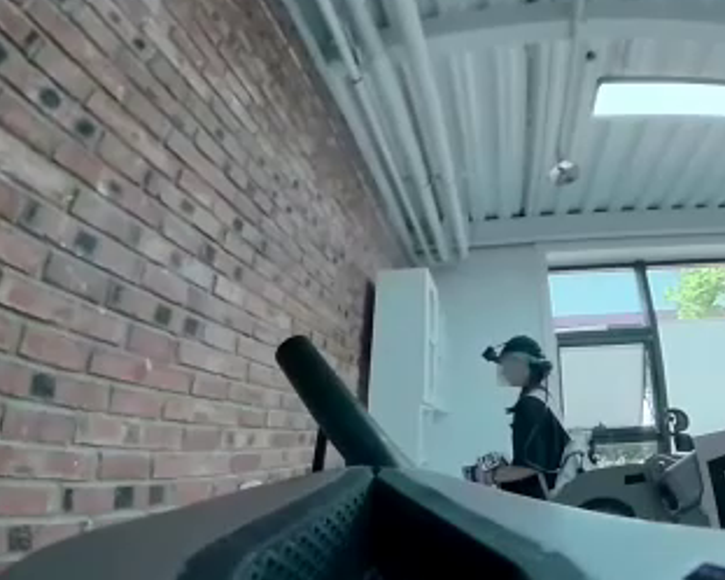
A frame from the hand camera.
the surface at 479,345 depth from viewpoint	8.8ft
the surface at 504,154 z-depth	7.4ft
distant one of the surface at 245,383, the surface at 623,420	The surface at 623,420
the surface at 644,119 depth value	5.7ft
